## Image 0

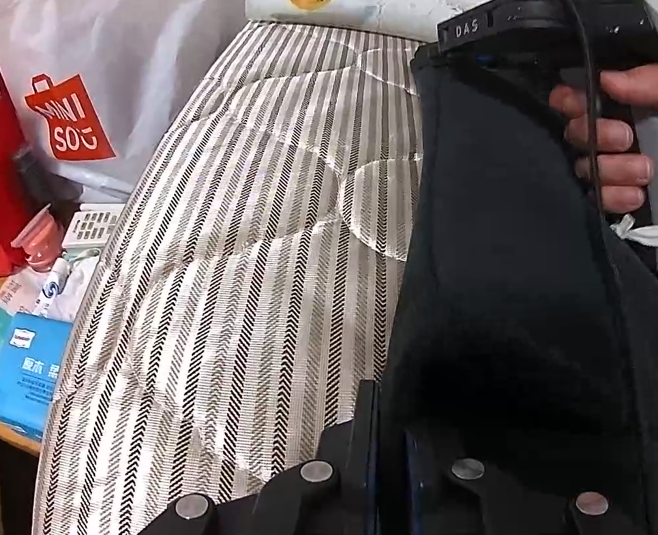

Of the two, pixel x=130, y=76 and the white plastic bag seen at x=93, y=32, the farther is pixel x=130, y=76.
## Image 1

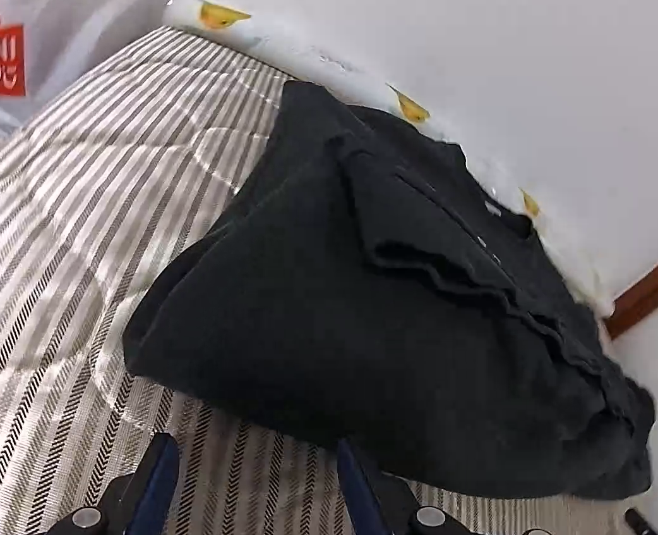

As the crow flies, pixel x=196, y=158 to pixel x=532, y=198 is 527 mm.
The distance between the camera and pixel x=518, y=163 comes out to 520 mm.
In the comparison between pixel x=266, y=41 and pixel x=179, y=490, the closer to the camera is pixel x=179, y=490.
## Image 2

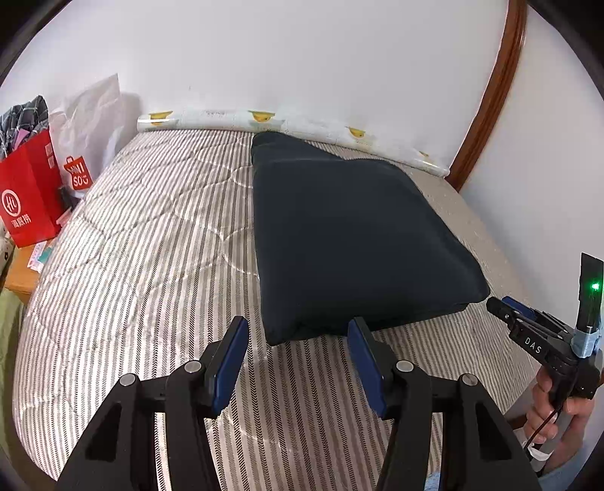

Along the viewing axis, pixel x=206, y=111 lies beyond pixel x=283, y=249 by 229 mm.
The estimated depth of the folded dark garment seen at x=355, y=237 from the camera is 205 mm.
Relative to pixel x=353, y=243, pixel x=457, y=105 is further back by 268 mm.
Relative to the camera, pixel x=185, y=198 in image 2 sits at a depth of 276 mm.
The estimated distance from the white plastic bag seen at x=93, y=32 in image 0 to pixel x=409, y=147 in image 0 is 261 mm.
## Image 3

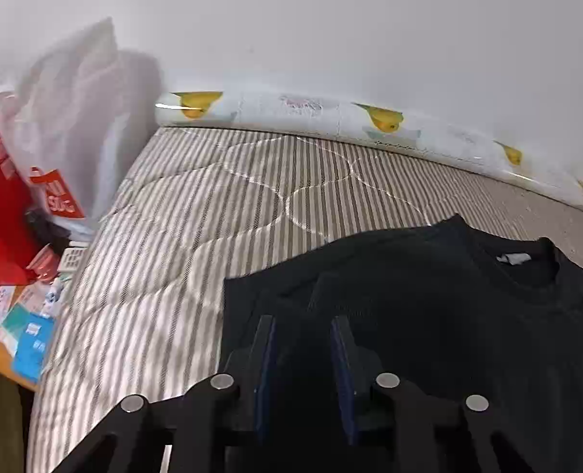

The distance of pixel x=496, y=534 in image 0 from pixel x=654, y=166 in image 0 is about 174 mm.
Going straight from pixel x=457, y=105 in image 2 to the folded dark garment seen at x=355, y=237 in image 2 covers 694 mm.
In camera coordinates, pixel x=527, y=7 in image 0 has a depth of 130 mm.
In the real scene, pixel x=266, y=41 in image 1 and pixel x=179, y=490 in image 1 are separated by 417 mm, point to point.
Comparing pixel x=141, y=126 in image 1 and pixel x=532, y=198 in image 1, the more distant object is pixel x=532, y=198 in image 1.
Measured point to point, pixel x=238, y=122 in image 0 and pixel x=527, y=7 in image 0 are 157 mm apart.
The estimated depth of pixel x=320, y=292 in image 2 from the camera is 168 mm.
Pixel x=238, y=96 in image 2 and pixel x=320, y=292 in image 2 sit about 506 mm from each other.
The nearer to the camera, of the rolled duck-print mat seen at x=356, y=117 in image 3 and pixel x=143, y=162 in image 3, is pixel x=143, y=162 in image 3.
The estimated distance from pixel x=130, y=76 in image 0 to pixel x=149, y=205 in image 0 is 195 mm.
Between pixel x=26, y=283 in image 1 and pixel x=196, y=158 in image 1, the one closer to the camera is pixel x=26, y=283 in image 1.
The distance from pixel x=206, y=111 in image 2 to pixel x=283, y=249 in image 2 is 447 mm.
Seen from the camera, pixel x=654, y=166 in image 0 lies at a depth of 135 mm.
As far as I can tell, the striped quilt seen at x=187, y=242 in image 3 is 237 mm from the camera.
